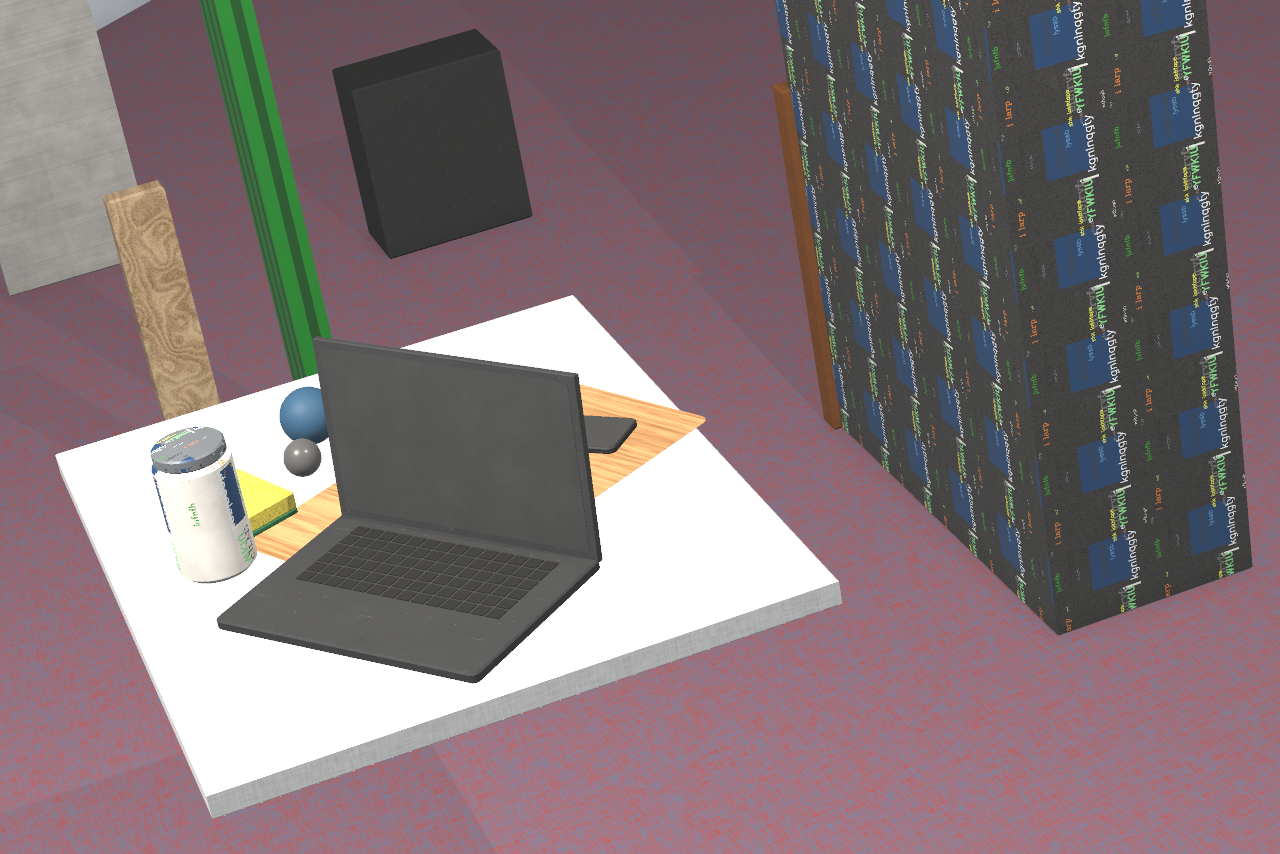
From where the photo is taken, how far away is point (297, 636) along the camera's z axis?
119.12 inches

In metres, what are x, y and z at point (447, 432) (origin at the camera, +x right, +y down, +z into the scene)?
(-0.200, 0.006, 3.106)

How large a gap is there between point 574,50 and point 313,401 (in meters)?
3.47

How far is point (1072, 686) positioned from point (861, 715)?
29.7 cm

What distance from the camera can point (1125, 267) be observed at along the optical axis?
4080mm

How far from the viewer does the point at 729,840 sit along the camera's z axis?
3.99 metres

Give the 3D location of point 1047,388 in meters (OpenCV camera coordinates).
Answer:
(0.561, -0.053, 4.113)

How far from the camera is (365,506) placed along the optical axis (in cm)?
321.6

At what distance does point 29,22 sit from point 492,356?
2585mm

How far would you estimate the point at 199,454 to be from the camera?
10.219ft

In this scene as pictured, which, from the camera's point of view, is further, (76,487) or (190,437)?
(76,487)

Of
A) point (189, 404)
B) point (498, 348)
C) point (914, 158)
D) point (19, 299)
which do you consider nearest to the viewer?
point (498, 348)

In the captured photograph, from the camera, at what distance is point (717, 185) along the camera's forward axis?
5937 millimetres

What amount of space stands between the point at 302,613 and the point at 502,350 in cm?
60.2

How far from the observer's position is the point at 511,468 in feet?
10.09

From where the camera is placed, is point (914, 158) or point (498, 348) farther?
point (914, 158)

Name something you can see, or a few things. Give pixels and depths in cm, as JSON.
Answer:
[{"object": "jar", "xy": [203, 505], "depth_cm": 312.9}, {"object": "laptop", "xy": [437, 513], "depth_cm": 316.0}]

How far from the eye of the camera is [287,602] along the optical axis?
3090 millimetres
